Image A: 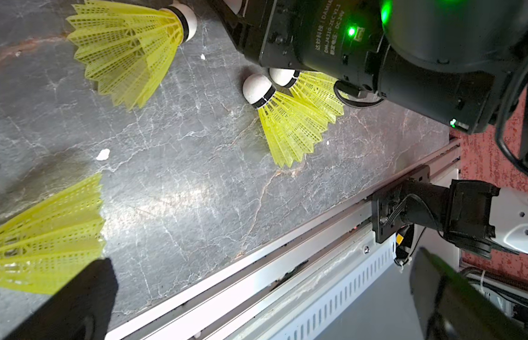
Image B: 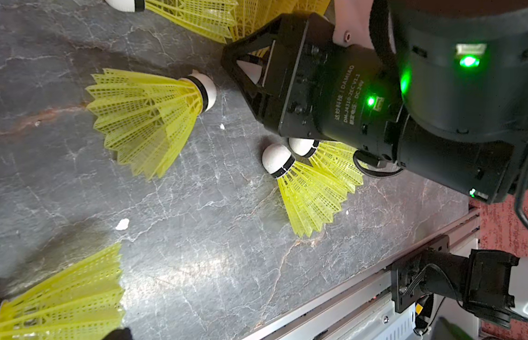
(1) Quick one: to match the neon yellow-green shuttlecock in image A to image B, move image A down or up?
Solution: Down
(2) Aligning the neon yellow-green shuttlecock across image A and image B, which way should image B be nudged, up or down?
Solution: Up
